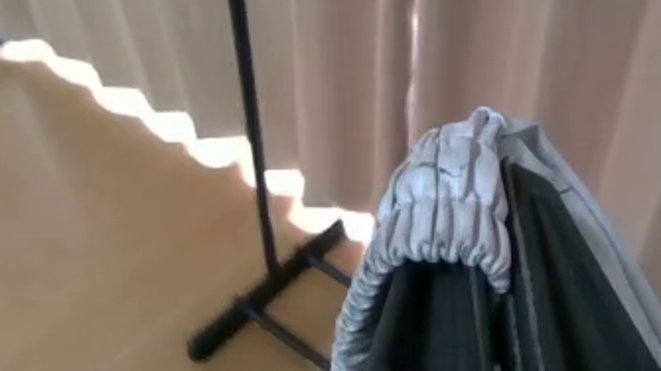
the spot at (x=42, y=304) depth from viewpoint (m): 1.204
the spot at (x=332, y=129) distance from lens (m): 1.030
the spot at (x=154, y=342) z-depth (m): 1.124
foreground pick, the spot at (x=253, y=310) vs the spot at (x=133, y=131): spot at (x=253, y=310)
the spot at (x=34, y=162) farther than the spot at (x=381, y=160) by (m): 0.426
